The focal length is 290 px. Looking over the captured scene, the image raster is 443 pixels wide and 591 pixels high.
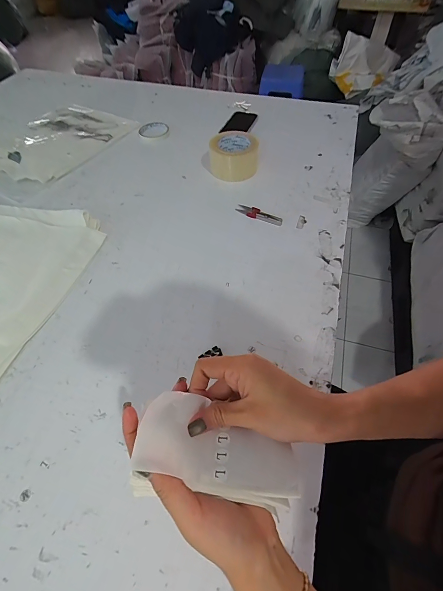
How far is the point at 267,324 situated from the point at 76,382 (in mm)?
293

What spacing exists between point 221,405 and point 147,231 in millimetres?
429

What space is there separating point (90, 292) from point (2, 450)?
247 millimetres

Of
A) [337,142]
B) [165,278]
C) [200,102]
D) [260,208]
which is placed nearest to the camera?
[165,278]

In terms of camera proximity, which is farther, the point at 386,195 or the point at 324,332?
the point at 386,195

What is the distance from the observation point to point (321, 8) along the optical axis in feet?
5.162

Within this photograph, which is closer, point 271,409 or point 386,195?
point 271,409

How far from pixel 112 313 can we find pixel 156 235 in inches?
7.37

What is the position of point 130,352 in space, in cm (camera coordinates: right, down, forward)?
(-13.7, 8.5, 44.1)

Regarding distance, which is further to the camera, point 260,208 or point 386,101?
point 386,101

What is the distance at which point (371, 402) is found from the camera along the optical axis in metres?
0.255

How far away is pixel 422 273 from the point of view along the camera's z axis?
1.182 meters

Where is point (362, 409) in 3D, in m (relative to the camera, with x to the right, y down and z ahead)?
(0.120, 0.097, 0.248)

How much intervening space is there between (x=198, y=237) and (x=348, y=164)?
440 millimetres

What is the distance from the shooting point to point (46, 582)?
29.8 cm

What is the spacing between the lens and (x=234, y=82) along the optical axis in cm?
187.4

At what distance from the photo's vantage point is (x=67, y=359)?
436 millimetres

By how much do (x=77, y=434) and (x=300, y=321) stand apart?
0.352m

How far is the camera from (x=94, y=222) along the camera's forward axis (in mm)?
583

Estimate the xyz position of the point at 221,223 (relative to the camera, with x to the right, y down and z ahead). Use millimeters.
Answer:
(1, -149, 605)

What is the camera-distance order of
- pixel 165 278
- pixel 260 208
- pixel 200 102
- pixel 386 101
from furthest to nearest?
pixel 386 101, pixel 200 102, pixel 260 208, pixel 165 278

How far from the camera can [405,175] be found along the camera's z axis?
53.87 inches

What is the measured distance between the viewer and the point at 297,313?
478 millimetres
